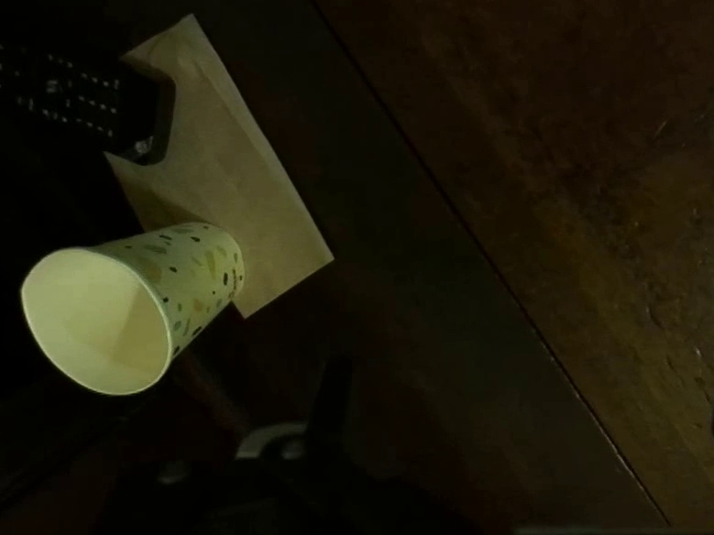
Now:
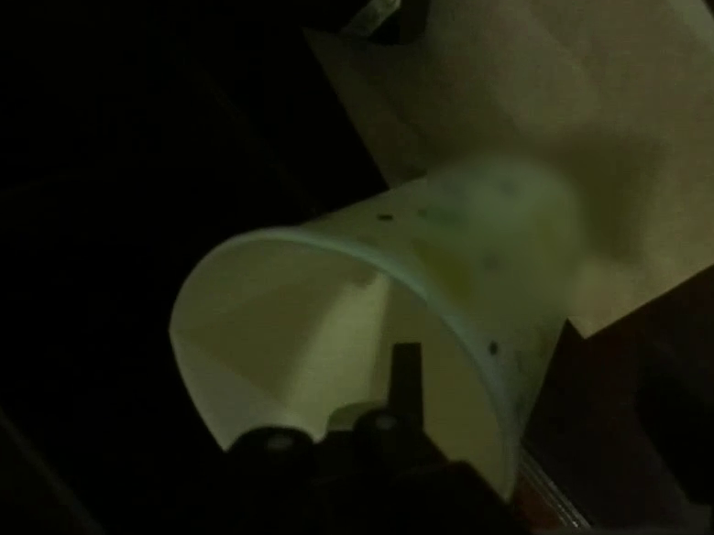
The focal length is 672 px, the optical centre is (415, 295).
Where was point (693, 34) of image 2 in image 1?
[280, 182]
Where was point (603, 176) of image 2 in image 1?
[248, 237]
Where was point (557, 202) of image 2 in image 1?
[224, 248]
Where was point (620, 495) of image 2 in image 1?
[265, 405]
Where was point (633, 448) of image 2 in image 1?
[269, 378]
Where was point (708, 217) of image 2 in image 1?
[292, 260]
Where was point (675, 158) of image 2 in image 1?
[277, 233]
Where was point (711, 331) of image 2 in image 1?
[298, 314]
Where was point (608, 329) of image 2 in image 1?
[255, 313]
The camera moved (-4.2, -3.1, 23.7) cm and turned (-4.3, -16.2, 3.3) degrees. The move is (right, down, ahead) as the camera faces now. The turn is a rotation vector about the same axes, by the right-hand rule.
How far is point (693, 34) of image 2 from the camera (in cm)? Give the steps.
Same point in image 1: (280, 182)
Lens distortion: small
With the camera's turn undone = (280, 182) rotated by (4.3, 16.2, -3.3) degrees = (464, 134)
Parallax in x = 464 − 693 = -229 px
Pixels from centre = 464 − 415 = 49 px
Depth = (focal length × move right − pixels from centre × move ahead) ÷ parallax = (672 × (-4.2) − 49 × 23.7) ÷ (-229) = (-2822.4 − 1161.3) ÷ (-229) = -3983.7 ÷ (-229) = 17.4 cm
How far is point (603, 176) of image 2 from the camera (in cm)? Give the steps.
Same point in image 1: (248, 237)
Lens distortion: small
With the camera's turn undone = (248, 237) rotated by (4.3, 16.2, -3.3) degrees = (436, 192)
Parallax in x = 436 − 603 = -167 px
Pixels from centre = 436 − 415 = 21 px
Depth = (focal length × move right − pixels from centre × move ahead) ÷ parallax = (672 × (-4.2) − 21 × 23.7) ÷ (-167) = (-2822.4 − 497.7) ÷ (-167) = -3320.1 ÷ (-167) = 19.9 cm
